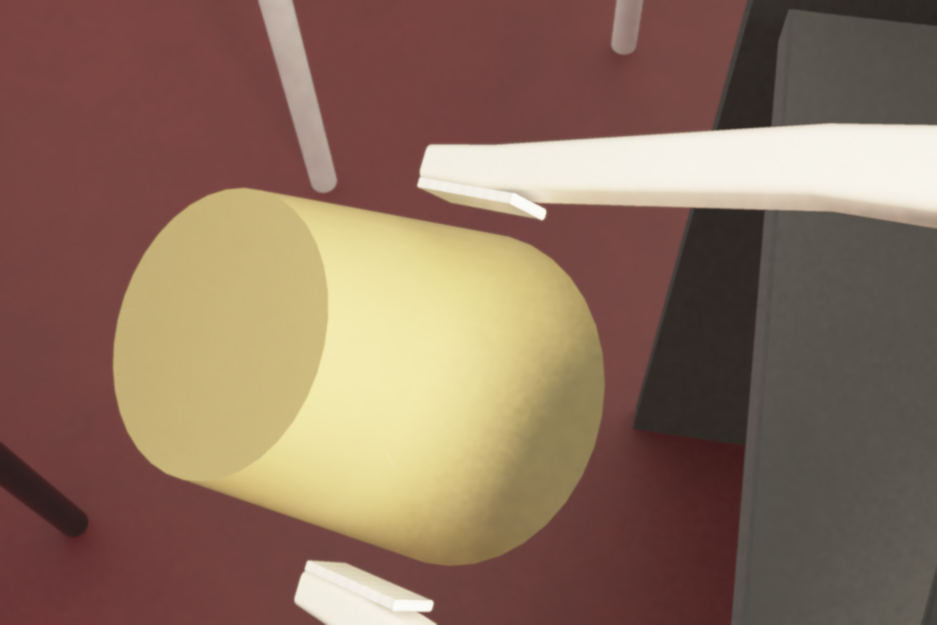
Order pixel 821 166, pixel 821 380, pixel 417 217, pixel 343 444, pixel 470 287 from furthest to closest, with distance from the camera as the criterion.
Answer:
pixel 417 217
pixel 821 380
pixel 470 287
pixel 343 444
pixel 821 166

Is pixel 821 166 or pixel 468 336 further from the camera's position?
pixel 468 336

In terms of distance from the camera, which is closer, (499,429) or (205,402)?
(205,402)

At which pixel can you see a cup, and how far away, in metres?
[361,372], 0.218 metres

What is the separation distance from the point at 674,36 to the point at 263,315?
4.249 feet

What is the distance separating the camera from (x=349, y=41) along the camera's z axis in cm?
145.6

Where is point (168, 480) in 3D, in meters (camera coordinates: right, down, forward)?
(-0.298, 0.167, 1.248)

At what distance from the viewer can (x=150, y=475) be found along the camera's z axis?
49.24 inches

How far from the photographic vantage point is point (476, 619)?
1184 mm

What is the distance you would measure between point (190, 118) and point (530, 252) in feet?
3.958

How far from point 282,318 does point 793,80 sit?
389 millimetres

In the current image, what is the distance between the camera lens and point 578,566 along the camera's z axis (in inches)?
47.30

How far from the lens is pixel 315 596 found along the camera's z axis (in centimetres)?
24.3

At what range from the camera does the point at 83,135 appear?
4.641 ft

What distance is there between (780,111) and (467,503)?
35.1 centimetres

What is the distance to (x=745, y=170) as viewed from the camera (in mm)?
209

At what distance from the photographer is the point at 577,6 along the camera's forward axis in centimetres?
146.7

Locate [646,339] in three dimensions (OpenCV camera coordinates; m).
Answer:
(0.183, 0.028, 1.294)
